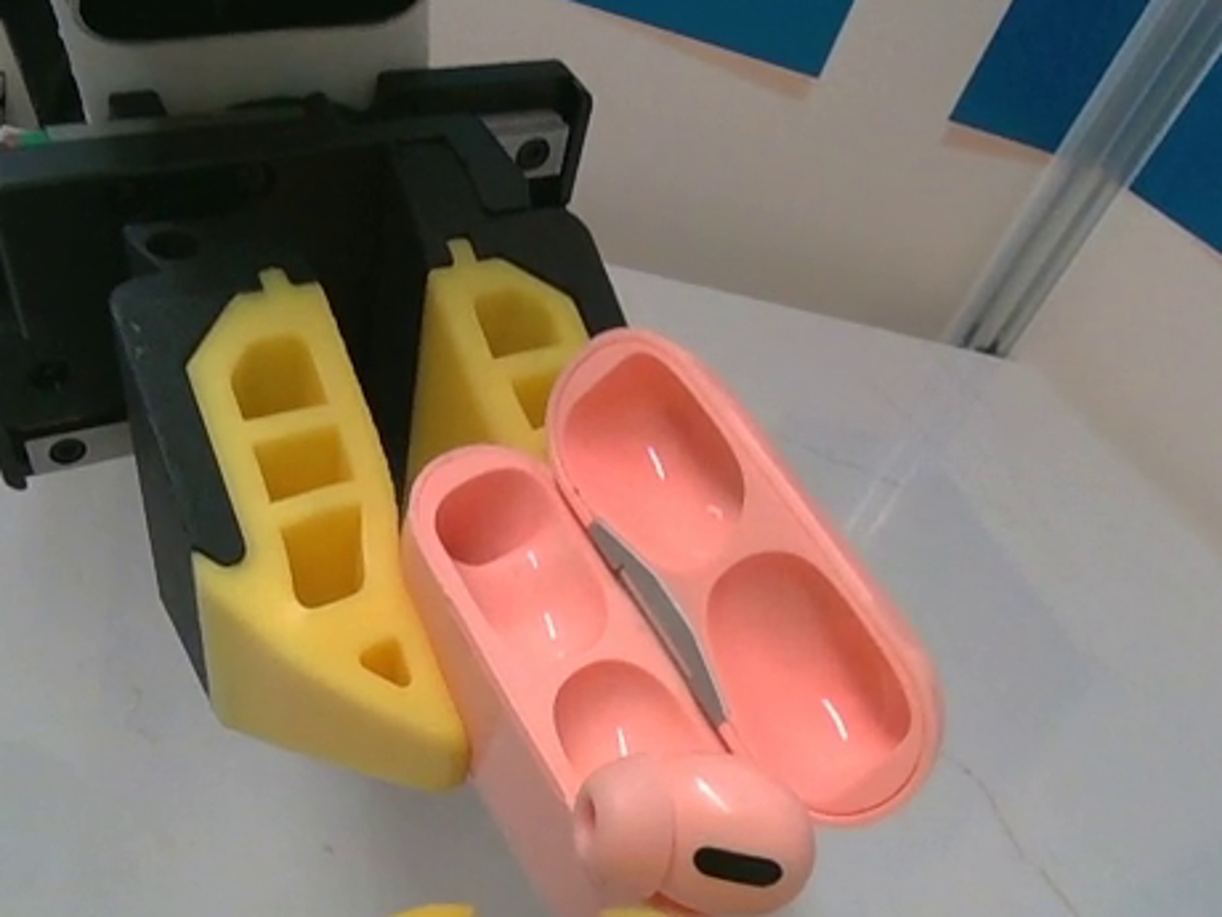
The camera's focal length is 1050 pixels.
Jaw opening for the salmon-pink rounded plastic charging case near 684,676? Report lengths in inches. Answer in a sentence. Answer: Measured across, the salmon-pink rounded plastic charging case near 684,676 comes to 1.9 inches.
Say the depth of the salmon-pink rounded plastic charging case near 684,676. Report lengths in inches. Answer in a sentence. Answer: By my estimate, the salmon-pink rounded plastic charging case near 684,676 is 4.5 inches from the camera.
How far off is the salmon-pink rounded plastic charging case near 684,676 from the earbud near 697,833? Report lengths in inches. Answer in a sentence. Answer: The real-world distance between the earbud near 697,833 and the salmon-pink rounded plastic charging case near 684,676 is approximately 0.9 inches.
